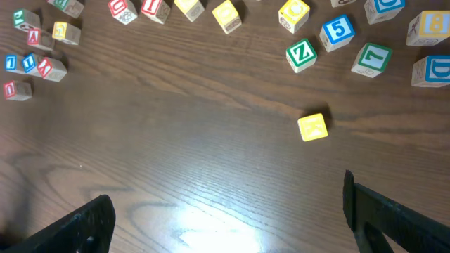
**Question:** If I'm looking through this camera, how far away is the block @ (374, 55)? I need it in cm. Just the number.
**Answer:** 27.5

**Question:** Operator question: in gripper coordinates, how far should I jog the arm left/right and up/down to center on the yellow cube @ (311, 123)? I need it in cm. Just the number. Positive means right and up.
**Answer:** 11.3, -4.8

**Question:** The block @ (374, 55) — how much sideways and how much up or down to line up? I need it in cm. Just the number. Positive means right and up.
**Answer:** 18.3, 3.5

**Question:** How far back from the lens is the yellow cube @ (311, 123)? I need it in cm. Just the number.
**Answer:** 29.2

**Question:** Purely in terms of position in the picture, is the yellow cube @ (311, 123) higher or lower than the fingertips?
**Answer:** higher

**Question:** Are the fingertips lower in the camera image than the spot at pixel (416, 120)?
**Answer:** yes

